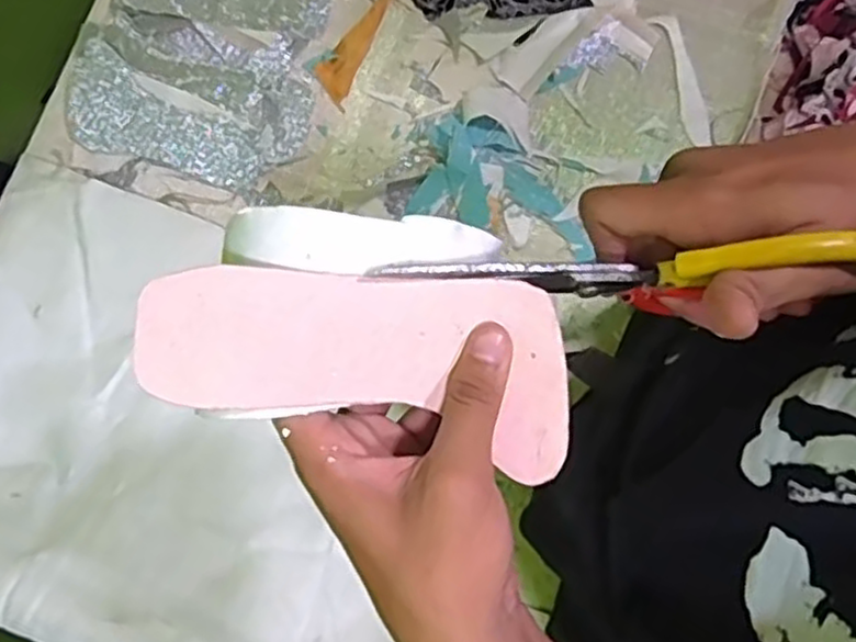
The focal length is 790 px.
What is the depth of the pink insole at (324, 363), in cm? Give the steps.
Endpoints: (137, 300), (568, 398)
Physical span ≈ 16.4 cm
Span in pixels = √((568 − 137)² + (398 − 300)²) = 442 px
Distance from the camera = focal length × physical span / span in pixels = 790 × 16.4 / 442 = 29.3 cm
